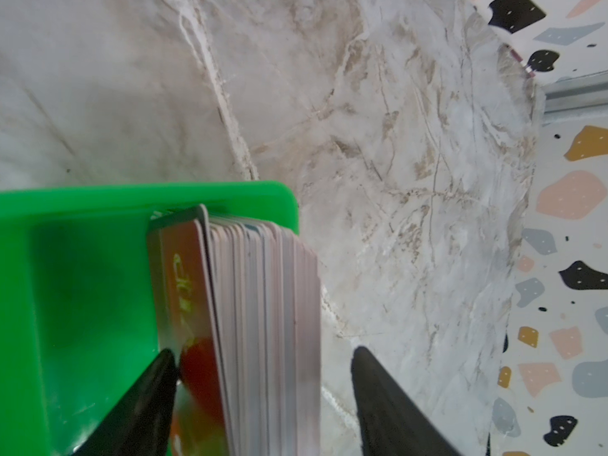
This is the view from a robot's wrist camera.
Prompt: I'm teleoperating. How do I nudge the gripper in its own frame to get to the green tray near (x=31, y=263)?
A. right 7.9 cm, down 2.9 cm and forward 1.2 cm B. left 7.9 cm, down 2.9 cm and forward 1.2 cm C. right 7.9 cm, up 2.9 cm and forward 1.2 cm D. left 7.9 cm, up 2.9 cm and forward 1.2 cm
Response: D

